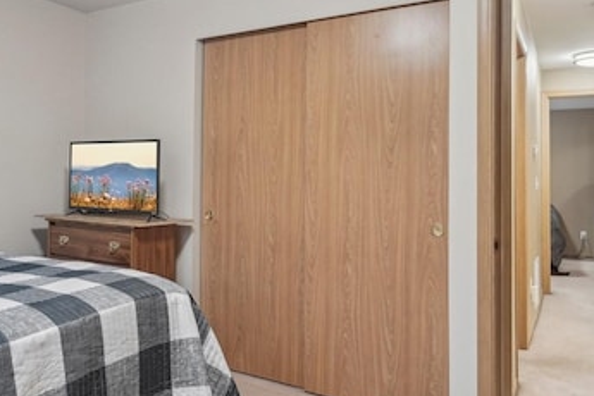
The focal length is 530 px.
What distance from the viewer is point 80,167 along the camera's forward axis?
3.22 metres

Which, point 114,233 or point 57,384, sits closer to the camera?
point 57,384

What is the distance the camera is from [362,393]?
281 centimetres

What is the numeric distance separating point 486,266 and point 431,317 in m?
0.76

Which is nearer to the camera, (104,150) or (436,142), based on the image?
(436,142)

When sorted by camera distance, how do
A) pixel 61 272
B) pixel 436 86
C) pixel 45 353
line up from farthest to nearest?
pixel 436 86 > pixel 61 272 > pixel 45 353

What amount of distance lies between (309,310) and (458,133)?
4.35 ft

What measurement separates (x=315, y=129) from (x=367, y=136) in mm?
286

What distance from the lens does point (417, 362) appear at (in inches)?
107

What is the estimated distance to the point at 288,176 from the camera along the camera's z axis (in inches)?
120

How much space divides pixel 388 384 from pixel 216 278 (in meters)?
1.15

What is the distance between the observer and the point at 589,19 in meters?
4.28

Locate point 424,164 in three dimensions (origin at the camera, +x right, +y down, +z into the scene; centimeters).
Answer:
(59, -16, 269)

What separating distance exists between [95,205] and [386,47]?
1906 mm

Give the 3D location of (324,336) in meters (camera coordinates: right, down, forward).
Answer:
(0.13, 0.74, 2.90)

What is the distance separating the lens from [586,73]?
5.99 metres

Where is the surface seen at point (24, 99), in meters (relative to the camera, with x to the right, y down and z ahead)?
(-1.74, -0.64, 3.18)

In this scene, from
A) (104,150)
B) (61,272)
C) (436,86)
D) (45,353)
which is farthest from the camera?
(104,150)

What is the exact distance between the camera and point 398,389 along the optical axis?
2736 mm

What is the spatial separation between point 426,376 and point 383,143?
3.75 ft

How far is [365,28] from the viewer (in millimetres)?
2813

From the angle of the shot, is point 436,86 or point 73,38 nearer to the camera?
point 436,86

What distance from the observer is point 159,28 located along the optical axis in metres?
3.38
